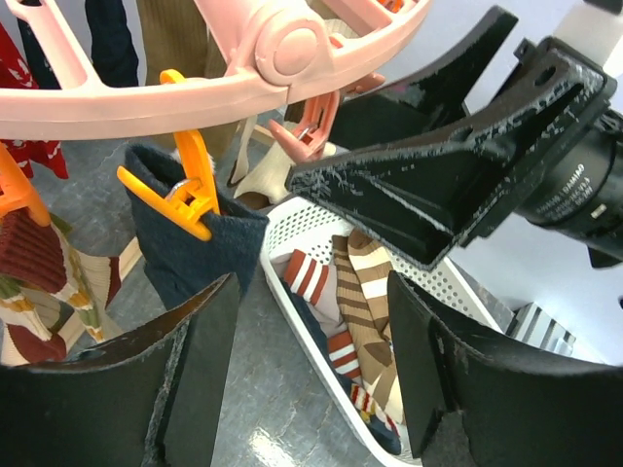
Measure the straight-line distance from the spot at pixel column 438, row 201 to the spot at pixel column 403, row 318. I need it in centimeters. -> 7.3
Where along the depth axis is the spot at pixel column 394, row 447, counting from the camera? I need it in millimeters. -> 403
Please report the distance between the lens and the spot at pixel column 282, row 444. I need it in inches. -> 17.1
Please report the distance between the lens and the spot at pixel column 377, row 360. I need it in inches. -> 19.5
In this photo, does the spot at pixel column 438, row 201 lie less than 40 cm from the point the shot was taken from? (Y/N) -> Y
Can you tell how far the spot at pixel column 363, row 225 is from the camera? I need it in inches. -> 7.2
